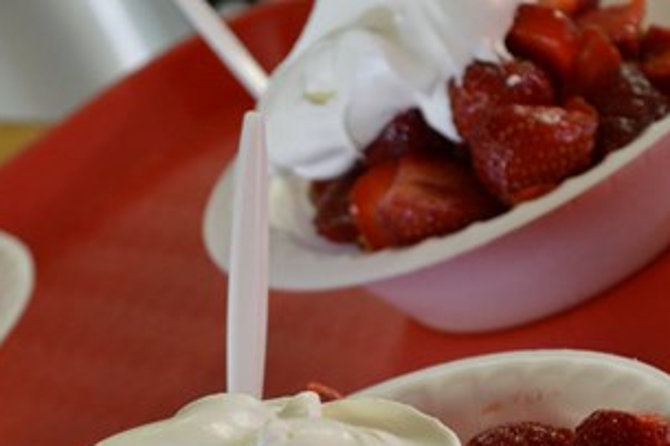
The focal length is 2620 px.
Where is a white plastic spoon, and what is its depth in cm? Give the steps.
Position in the image: (249, 264)
Edge pixels: (247, 394), (251, 110)
Apparent size = √((251 − 247)² + (394 − 110)²) = 284 px
Actual size ≈ 6.6 cm
Depth = focal length × actual size / apparent size = 2620 × 6.6 / 284 = 60.9 cm
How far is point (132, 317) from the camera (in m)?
0.857
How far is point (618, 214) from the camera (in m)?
0.711
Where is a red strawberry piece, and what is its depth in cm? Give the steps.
Position in the image: (416, 201)
Edge pixels: (352, 209), (486, 192)
Apparent size = √((486 − 352)² + (209 − 192)²) = 135 px
Actual size ≈ 3.6 cm
Depth = focal length × actual size / apparent size = 2620 × 3.6 / 135 = 69.9 cm
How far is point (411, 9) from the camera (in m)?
0.698
